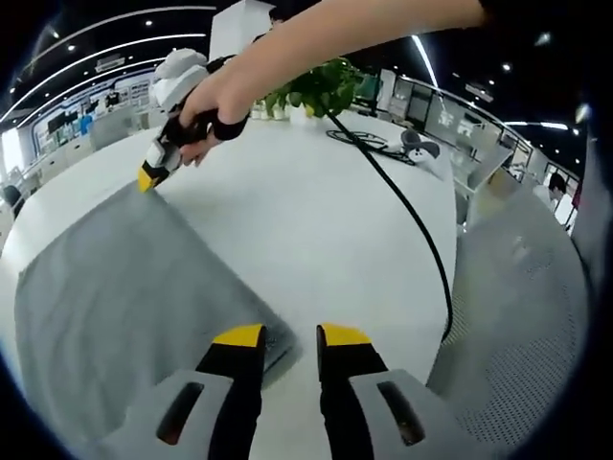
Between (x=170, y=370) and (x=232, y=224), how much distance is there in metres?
0.171

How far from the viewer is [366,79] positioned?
1345 millimetres

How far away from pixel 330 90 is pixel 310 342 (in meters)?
0.677

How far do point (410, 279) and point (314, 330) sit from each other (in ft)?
0.407

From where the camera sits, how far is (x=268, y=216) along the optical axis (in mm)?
251

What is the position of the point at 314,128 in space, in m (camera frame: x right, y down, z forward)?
(0.056, -0.382, 0.671)

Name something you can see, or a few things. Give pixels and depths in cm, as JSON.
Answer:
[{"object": "white table", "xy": [316, 230], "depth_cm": 24.0}]

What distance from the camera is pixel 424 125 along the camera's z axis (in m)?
4.564

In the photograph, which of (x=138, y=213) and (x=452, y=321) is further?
(x=138, y=213)

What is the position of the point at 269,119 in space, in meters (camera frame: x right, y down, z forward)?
(-0.122, -0.470, 0.736)

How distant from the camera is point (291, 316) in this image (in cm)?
15.6

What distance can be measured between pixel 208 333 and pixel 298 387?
0.253 ft

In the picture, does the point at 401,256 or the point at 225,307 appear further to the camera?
the point at 401,256

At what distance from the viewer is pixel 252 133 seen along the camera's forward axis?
547 mm

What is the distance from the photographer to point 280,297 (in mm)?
168

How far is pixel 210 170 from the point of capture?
13.31 inches

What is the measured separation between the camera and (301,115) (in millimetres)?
654

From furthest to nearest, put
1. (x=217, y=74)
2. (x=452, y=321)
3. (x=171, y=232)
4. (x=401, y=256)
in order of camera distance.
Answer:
(x=401, y=256) → (x=171, y=232) → (x=452, y=321) → (x=217, y=74)
